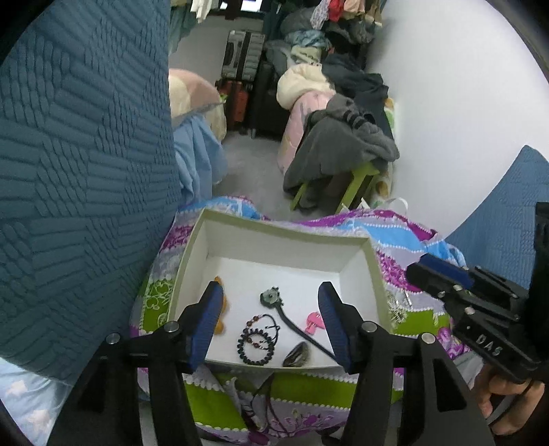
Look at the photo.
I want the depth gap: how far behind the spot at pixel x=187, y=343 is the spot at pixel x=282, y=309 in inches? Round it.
10 in.
